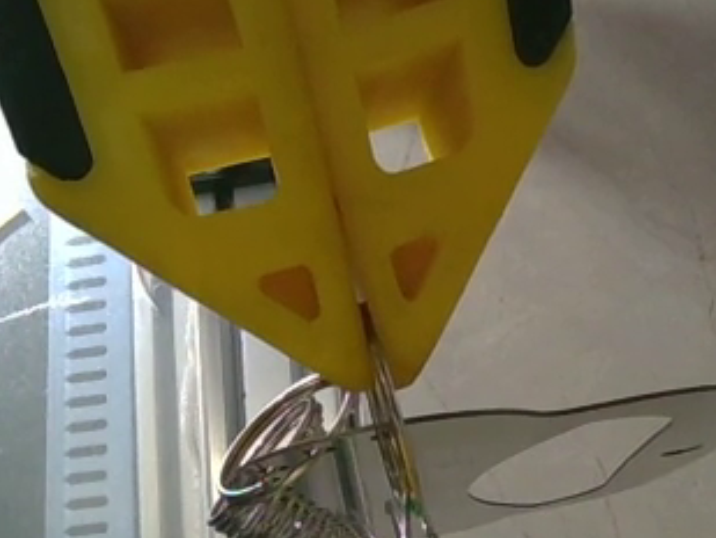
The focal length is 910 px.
closer to viewer pixel (659, 267) vs pixel (364, 154) ... Pixel (364, 154)
closer to viewer pixel (693, 492) vs pixel (446, 256) ... Pixel (446, 256)
pixel (225, 96) distance to camera ... 8 cm
pixel (418, 56) depth (from camera) ... 8 cm
pixel (274, 323) observed depth ... 9 cm
